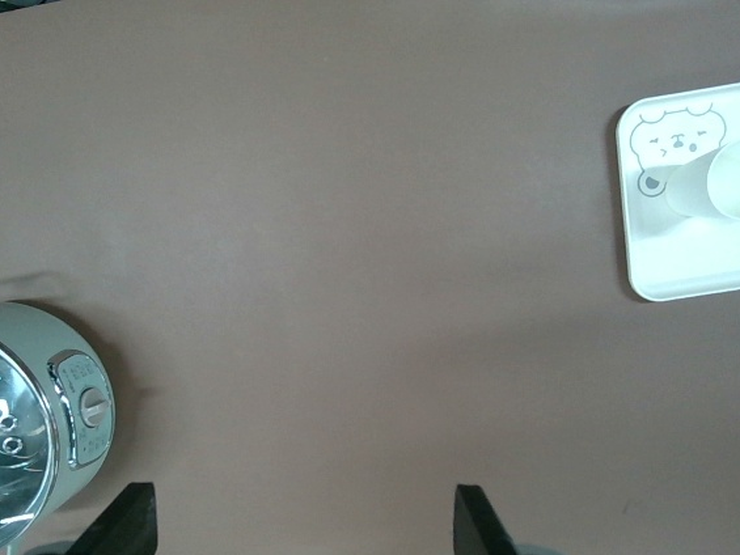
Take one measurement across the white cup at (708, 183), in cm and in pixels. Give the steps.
True span ≈ 6.0 cm
Endpoints: (708, 153), (708, 216)
Span in the image = 216 − 153 = 63 px
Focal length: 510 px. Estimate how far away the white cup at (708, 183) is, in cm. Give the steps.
Depth = focal length × true span / span in the image = 510 × 6.0 / 63 = 48.6 cm
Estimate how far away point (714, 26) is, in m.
0.539
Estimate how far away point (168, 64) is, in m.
0.560
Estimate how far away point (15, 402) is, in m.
0.549
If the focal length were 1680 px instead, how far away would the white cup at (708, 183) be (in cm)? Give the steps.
Depth = focal length × true span / span in the image = 1680 × 6.0 / 63 = 160.0 cm
